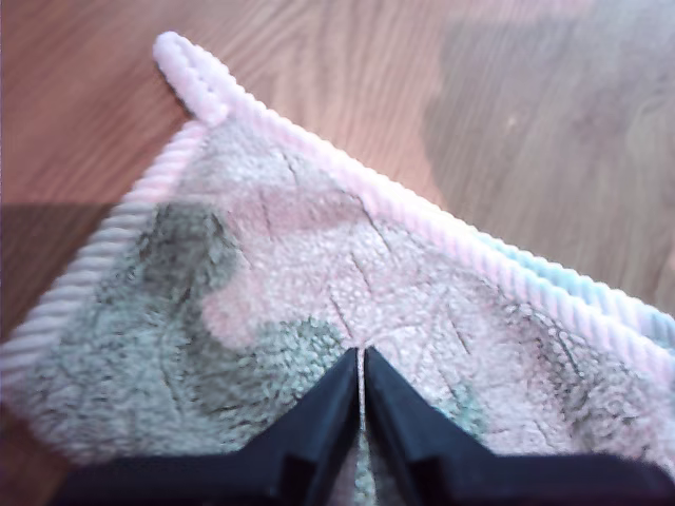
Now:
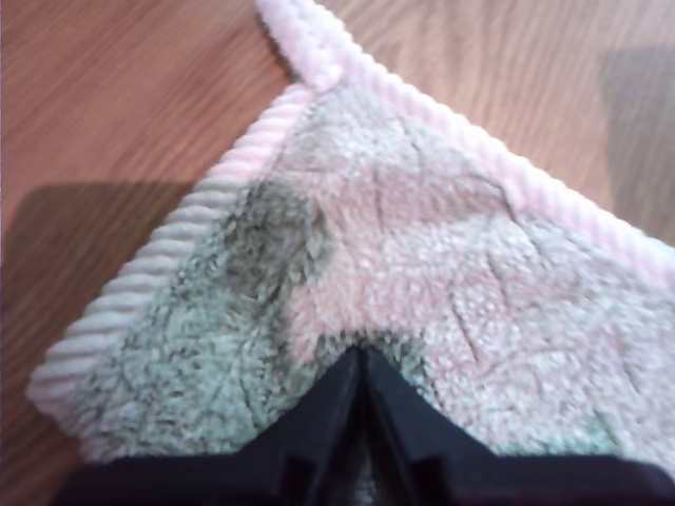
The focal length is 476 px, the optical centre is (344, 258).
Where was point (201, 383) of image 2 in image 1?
[128, 368]
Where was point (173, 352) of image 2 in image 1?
[102, 346]
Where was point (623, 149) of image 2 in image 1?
[457, 155]
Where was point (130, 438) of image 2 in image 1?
[71, 413]
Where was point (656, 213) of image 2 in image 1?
[482, 204]
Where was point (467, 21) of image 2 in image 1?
[333, 54]
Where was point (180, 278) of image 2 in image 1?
[104, 287]
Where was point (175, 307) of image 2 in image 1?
[101, 310]
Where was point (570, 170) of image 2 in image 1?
[416, 174]
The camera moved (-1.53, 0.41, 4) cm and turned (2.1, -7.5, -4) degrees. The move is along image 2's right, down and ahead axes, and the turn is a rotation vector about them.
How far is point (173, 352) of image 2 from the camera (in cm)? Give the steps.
Same point in image 1: (102, 346)
Lens distortion: small
Without the rotation = (102, 346) rotated by (-2.1, 7.5, 4) degrees = (169, 345)
Parallax in y = 345 - 352 = -7 px, too small to triangulate
Depth by eye ≈ 12.1 cm
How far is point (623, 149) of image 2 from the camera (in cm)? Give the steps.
Same point in image 1: (457, 155)
Lens distortion: small
Without the rotation = (457, 155) rotated by (-2.1, 7.5, 4) degrees = (531, 180)
Parallax in x = 531 - 623 = -92 px
Pixels from centre = 531 - 344 = 187 px
Depth = (focal length * move right - pixels from centre * move ahead) / parallax = (476 * (-1.53) - 187 * 4) / (-92) = (-728.28 - 748) / (-92) = -1476.28 / (-92) = 16.0 cm
